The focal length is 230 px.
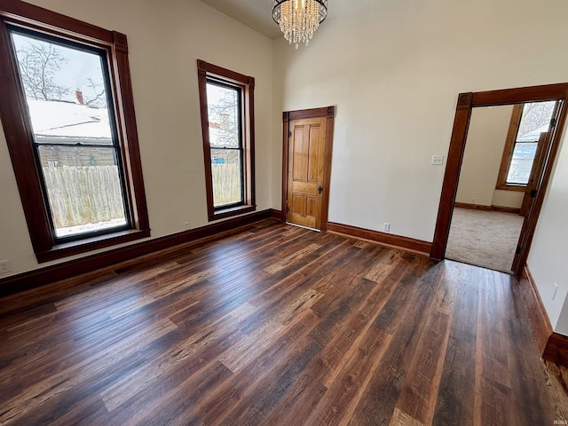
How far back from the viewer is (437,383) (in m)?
1.47

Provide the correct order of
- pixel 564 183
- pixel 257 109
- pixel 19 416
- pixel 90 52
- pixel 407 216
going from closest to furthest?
1. pixel 19 416
2. pixel 564 183
3. pixel 90 52
4. pixel 407 216
5. pixel 257 109

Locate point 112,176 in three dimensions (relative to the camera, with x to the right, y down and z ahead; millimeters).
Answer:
(-2126, -456, 2875)

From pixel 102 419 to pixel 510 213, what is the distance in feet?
28.2

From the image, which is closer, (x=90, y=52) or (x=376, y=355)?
(x=376, y=355)

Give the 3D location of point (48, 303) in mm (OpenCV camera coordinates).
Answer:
(-2207, 852, 2176)

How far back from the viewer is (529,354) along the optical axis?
1708mm

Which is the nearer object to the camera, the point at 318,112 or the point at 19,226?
the point at 19,226

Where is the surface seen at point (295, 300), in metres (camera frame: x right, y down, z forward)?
(0.12, 0.86, 2.29)

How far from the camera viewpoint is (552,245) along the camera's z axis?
1979 millimetres

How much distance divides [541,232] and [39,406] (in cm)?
422

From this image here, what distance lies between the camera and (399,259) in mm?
3221

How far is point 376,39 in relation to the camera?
332 cm

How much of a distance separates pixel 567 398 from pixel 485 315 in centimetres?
77

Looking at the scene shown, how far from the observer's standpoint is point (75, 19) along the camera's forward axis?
232 centimetres

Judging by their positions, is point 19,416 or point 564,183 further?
point 564,183

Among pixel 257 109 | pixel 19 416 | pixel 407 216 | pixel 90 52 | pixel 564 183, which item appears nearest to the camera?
pixel 19 416

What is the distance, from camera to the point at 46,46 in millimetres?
2301

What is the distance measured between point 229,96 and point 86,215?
110 inches

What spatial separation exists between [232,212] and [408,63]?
349 centimetres

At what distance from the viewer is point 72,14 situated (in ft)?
7.53

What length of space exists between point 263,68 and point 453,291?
455 cm

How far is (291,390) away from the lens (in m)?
1.42
